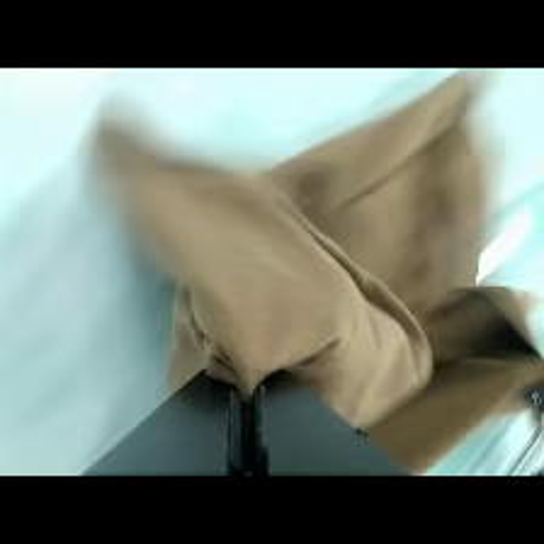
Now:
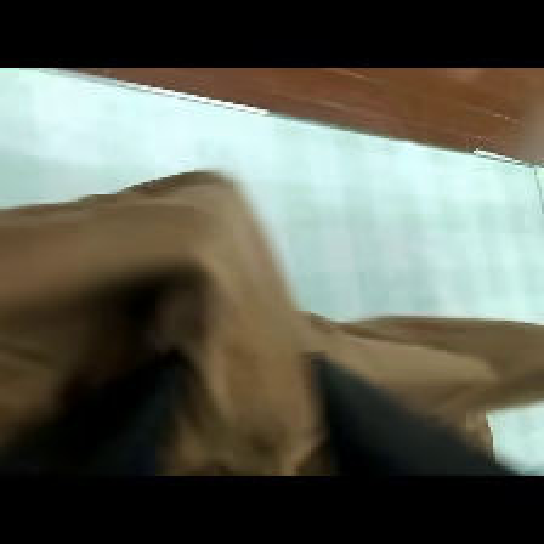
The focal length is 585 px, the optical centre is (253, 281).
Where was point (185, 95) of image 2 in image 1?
out of view
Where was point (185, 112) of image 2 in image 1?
out of view
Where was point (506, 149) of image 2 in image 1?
out of view
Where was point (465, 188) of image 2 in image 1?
out of view
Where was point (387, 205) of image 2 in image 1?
out of view
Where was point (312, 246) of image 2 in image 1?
out of view
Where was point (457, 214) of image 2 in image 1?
out of view
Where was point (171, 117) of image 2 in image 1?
out of view
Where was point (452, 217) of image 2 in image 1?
out of view
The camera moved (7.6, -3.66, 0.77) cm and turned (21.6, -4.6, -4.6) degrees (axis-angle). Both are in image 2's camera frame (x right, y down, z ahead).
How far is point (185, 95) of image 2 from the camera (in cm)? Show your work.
Same point in image 1: out of view, so can't triangulate
Depth ≈ 42.3 cm
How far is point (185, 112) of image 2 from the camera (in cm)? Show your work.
Same point in image 1: out of view, so can't triangulate
Depth ≈ 41.9 cm
